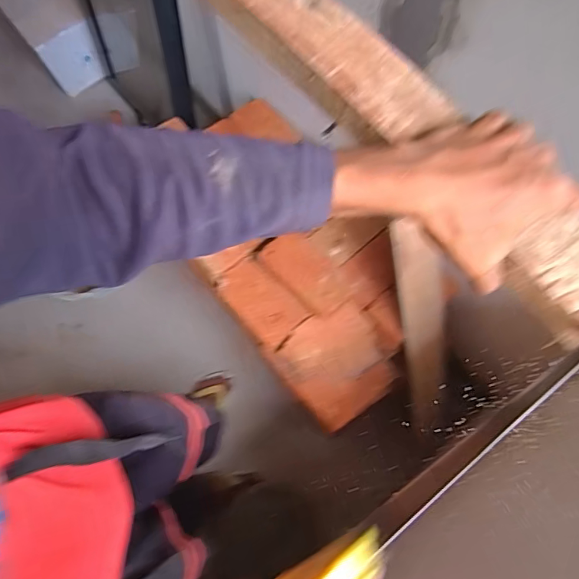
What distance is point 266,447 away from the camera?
1222 millimetres

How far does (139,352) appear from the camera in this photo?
135.2 centimetres

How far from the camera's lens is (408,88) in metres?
0.31

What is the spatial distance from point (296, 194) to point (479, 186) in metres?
0.11

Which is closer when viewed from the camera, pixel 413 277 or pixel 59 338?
pixel 413 277

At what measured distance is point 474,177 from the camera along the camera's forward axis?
10.14 inches

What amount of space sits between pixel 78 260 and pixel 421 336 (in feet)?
2.54

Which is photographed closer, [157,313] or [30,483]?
[30,483]

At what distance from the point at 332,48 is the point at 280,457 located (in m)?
1.09

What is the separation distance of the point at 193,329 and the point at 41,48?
1.18 m

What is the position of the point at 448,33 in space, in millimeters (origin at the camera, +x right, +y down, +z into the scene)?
(212, -340, 590)

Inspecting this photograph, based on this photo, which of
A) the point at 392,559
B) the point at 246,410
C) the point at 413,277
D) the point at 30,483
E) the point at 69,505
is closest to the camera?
the point at 30,483

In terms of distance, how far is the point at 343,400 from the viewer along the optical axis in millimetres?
957

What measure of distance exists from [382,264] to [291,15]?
26.95 inches

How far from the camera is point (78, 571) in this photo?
16.46 inches

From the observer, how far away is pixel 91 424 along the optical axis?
517 millimetres

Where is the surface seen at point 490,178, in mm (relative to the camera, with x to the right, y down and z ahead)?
(117, -65, 258)

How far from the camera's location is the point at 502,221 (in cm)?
26.6

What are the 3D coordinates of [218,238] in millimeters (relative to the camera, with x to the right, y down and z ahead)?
(-44, -31, 272)

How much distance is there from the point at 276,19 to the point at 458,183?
0.18 m

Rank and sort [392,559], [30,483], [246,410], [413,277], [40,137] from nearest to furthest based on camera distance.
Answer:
[40,137] < [30,483] < [392,559] < [413,277] < [246,410]

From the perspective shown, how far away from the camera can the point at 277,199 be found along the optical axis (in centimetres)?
25.2

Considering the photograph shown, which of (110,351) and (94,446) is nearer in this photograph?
(94,446)
